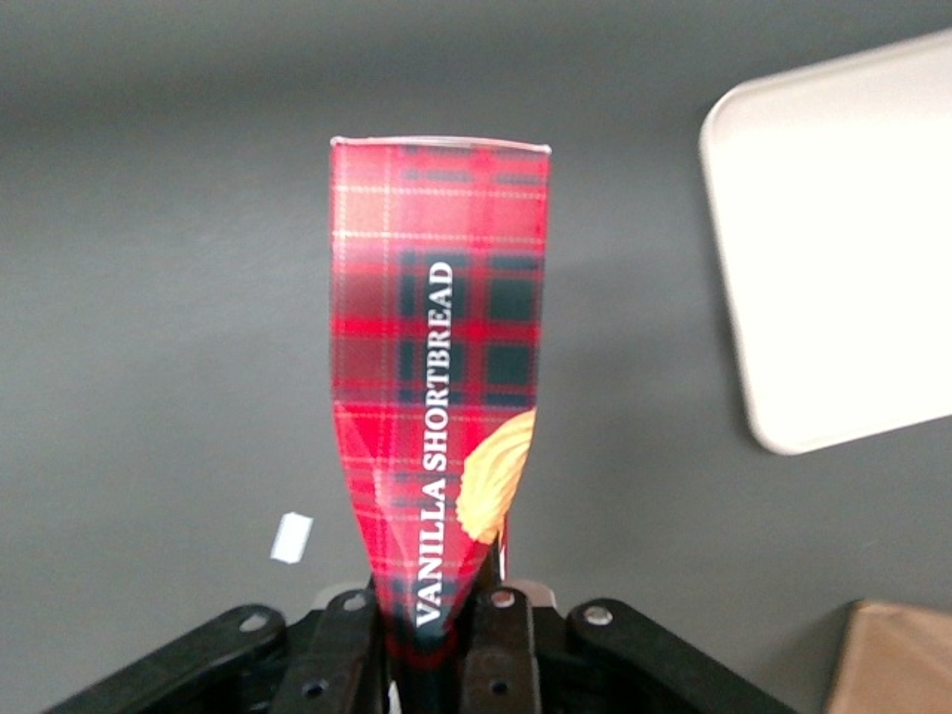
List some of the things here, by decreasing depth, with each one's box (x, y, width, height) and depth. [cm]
1. small white paper piece: [271, 512, 43, 52], 42.9 cm
2. brown cardboard box: [827, 601, 125, 113], 41.2 cm
3. white tray: [701, 31, 251, 423], 40.8 cm

